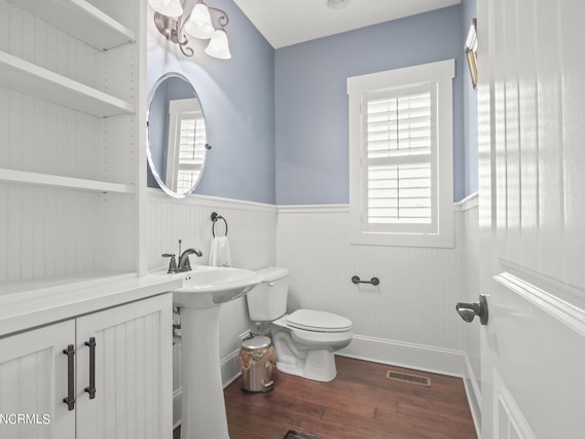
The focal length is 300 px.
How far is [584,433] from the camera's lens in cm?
31

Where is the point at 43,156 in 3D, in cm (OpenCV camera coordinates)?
(-91, -23, 109)

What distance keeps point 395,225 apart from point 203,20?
196cm

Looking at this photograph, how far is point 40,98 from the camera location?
1.07 metres

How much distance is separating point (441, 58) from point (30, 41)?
2.56 meters

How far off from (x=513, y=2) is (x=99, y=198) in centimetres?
141

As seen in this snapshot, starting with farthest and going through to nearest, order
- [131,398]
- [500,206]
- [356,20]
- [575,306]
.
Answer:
[356,20] > [131,398] > [500,206] > [575,306]

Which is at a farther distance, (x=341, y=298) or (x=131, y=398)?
(x=341, y=298)

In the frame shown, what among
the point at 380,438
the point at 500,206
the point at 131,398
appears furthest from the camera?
the point at 380,438

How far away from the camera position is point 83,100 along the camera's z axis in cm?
109

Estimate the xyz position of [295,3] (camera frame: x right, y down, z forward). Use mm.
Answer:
(23, -1665, 2347)

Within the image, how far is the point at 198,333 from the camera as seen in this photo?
1409 mm

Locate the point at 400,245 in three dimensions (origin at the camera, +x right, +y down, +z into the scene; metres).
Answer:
(0.86, 0.21, 2.46)

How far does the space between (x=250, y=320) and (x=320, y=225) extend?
1.00 metres

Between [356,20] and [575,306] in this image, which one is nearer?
[575,306]

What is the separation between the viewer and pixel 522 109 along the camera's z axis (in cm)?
47

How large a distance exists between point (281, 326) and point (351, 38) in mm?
2507

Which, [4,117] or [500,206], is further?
[4,117]

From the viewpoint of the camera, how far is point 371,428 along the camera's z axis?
5.50ft

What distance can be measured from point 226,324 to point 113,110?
1.52m

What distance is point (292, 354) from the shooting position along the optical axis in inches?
91.5

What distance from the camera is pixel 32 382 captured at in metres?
0.73

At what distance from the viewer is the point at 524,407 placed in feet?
1.54
